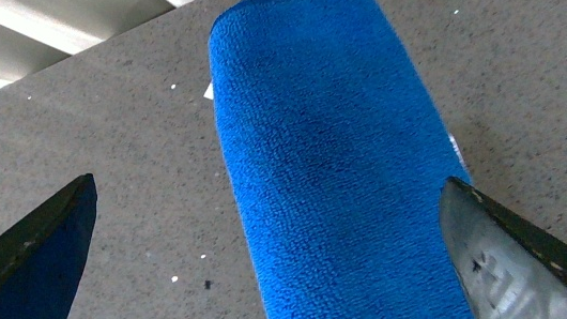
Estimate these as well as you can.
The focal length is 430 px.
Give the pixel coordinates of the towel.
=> [332, 172]
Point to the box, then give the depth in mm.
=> not in frame
